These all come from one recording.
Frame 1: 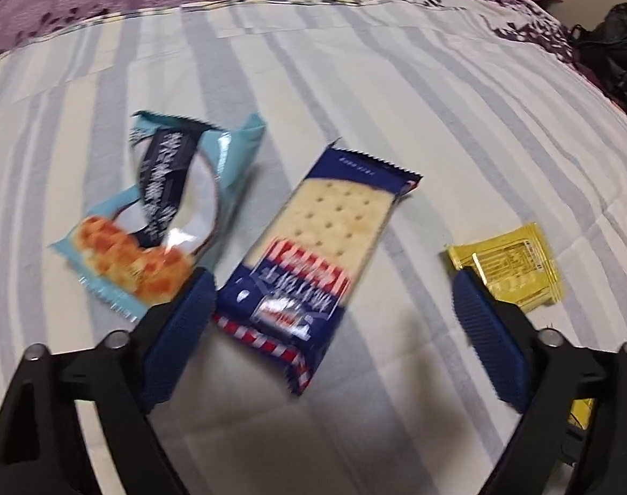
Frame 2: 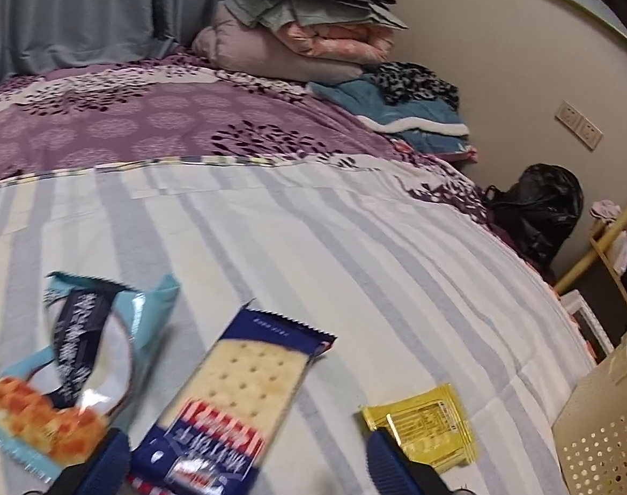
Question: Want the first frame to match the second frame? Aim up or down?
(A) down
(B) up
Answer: (B)

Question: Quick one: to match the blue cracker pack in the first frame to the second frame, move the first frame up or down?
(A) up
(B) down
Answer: (B)

